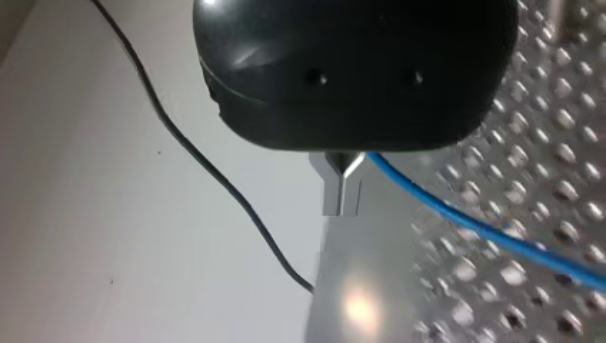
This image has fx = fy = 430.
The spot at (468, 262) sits 0.200 metres from the camera.
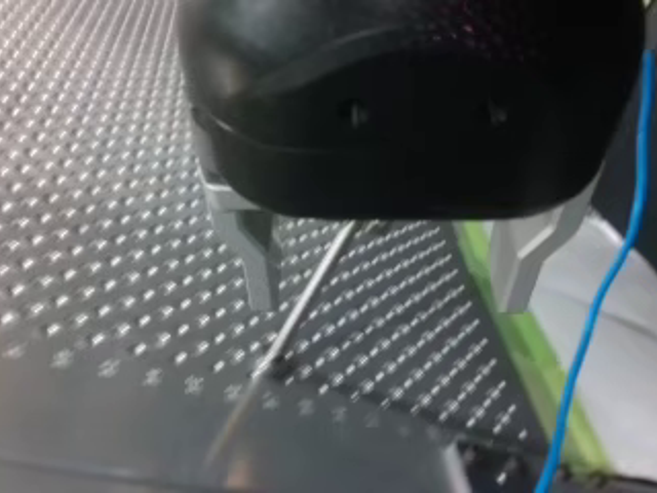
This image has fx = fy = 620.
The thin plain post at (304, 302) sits 0.310 metres from the camera.
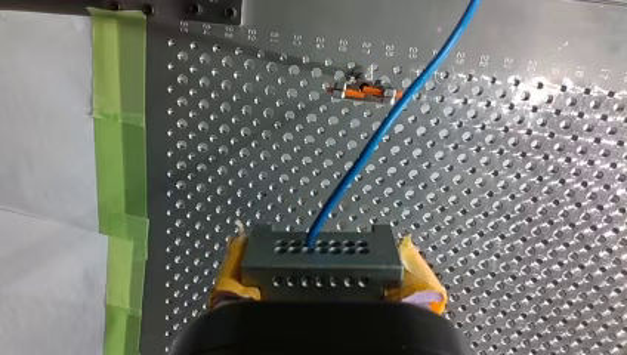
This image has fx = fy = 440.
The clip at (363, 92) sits 0.239 metres from the camera.
